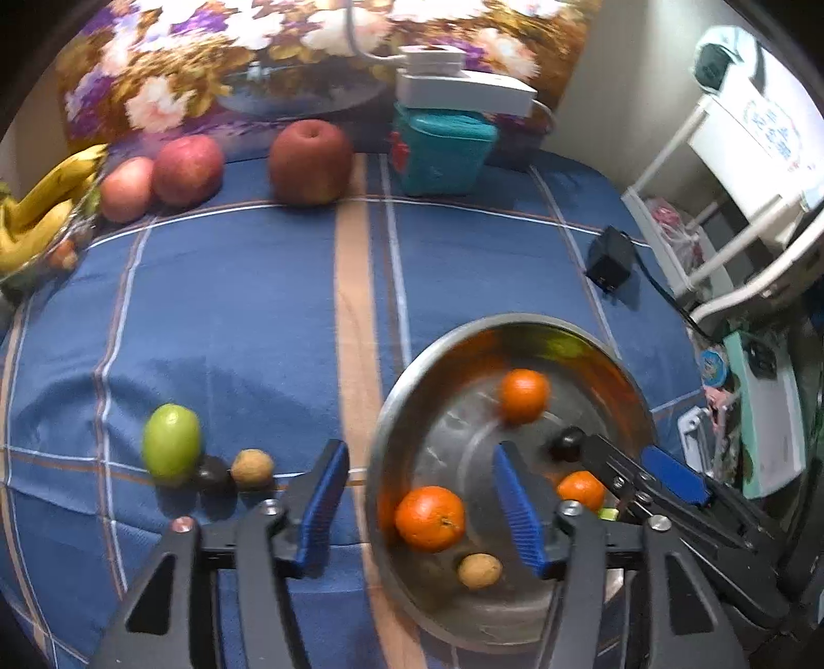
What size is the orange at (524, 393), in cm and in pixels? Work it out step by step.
True size ~ 3.8 cm
Edge pixels: (524, 369), (524, 424)
Size in the image = 424 - 369 = 55 px
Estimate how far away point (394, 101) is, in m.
0.24
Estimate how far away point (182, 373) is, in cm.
17.5
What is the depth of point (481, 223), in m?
0.28
